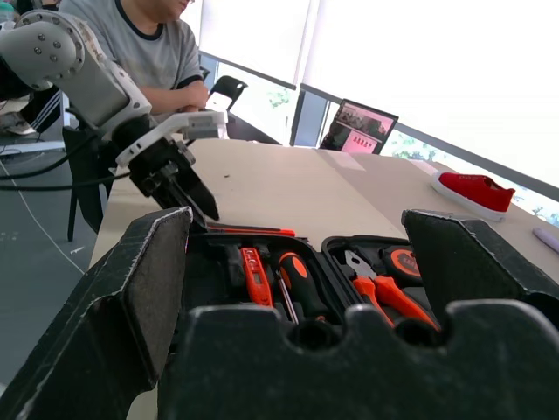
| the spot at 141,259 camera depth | 66 millimetres |
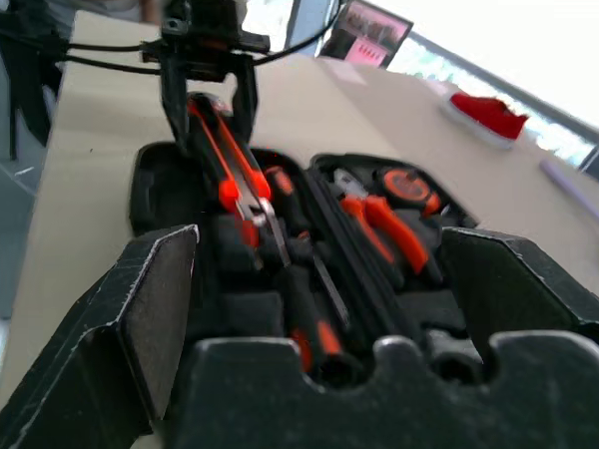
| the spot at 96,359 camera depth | 56 millimetres |
